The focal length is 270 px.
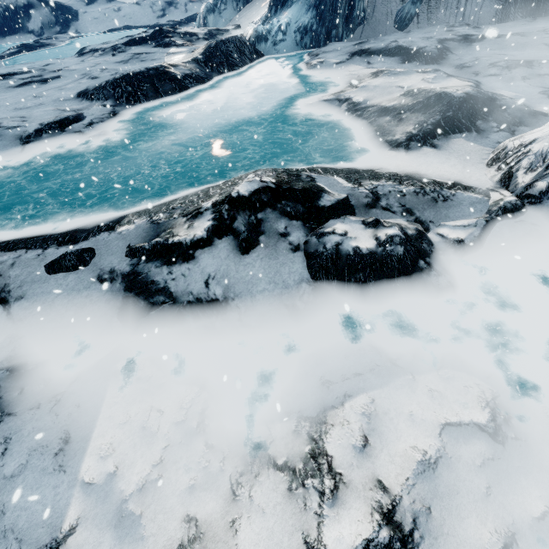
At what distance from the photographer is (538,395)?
3248 mm

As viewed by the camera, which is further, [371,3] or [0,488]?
[371,3]

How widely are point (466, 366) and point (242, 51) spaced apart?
19840 millimetres

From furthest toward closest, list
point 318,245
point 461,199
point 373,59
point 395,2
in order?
point 395,2 → point 373,59 → point 461,199 → point 318,245

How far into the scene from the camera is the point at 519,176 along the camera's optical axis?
5.51m

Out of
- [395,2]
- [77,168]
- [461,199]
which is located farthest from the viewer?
[395,2]

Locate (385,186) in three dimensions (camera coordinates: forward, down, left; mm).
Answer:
(5648, -1809, -2286)

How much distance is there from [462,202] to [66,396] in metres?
7.35

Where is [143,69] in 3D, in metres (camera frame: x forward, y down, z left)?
(13.60, -10.14, 6.48)

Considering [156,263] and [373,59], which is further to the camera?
[373,59]

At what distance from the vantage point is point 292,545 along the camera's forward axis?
2.30 metres

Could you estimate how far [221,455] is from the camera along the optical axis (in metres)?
3.01

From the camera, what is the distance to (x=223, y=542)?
2.40 metres

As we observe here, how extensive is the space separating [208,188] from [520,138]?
7078 millimetres

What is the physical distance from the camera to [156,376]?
3.73 meters

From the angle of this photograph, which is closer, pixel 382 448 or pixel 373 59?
pixel 382 448

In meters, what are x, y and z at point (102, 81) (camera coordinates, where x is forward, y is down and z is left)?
(14.40, -10.15, 9.02)

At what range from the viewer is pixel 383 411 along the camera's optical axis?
122 inches

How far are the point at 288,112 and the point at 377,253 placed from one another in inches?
334

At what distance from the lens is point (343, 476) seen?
2590mm

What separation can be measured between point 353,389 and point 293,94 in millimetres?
12928

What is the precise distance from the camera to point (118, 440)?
123 inches

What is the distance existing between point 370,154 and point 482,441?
6855mm
